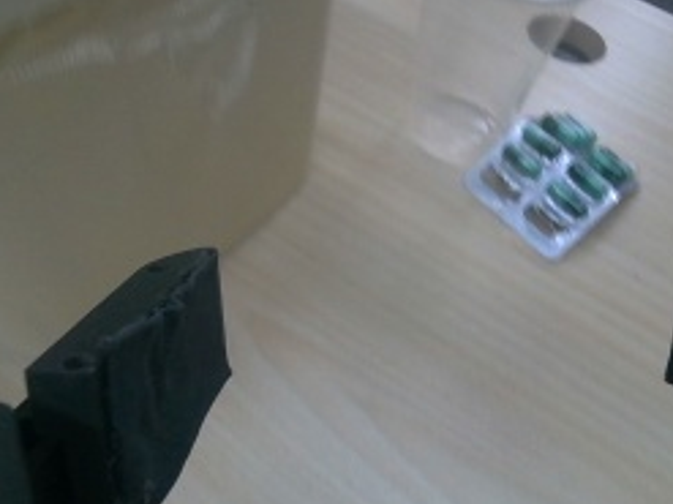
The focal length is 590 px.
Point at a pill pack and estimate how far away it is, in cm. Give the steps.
Position in the image: (549, 178)
Endpoints: (506, 133), (595, 222)
Apparent size = √((595 - 506)² + (222 - 133)²) = 126 px
Physical size ≈ 5.8 cm
Distance = focal length × physical size / apparent size = 590 × 5.8 / 126 = 27.2 cm
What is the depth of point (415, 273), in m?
0.243
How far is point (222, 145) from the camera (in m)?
0.185
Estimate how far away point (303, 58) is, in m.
0.198
